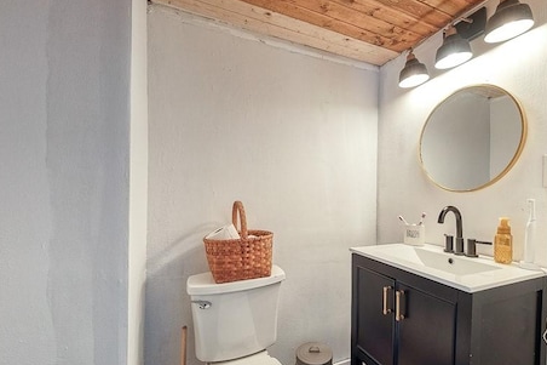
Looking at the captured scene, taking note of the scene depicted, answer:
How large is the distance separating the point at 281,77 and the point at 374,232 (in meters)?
1.16

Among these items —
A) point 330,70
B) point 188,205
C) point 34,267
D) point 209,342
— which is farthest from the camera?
point 330,70

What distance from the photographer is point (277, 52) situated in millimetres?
1694

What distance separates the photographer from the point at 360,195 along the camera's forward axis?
6.13 feet

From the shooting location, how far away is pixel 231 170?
1574mm

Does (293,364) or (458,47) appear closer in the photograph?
(458,47)

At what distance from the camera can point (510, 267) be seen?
1034 mm

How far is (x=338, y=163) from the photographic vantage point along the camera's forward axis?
1.81 metres

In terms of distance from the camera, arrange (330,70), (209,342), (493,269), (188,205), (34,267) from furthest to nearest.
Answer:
(330,70)
(188,205)
(209,342)
(493,269)
(34,267)

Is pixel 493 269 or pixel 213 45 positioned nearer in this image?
pixel 493 269

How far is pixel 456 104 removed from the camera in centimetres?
141

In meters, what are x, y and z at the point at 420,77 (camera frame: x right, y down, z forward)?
(0.80, -0.56, 1.52)

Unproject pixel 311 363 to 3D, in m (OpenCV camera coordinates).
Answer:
(0.20, 0.91, 1.39)

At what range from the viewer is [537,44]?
108 centimetres

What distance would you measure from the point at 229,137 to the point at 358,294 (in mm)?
1042

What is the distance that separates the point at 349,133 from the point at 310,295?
104 cm

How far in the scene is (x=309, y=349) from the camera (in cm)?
149

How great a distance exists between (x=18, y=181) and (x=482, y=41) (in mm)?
1843

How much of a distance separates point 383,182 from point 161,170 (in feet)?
4.37

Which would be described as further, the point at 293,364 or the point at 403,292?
the point at 293,364

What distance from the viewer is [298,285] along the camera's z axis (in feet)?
5.54

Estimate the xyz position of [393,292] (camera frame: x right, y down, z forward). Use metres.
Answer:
(0.51, 0.47, 1.15)

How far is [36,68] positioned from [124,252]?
57cm
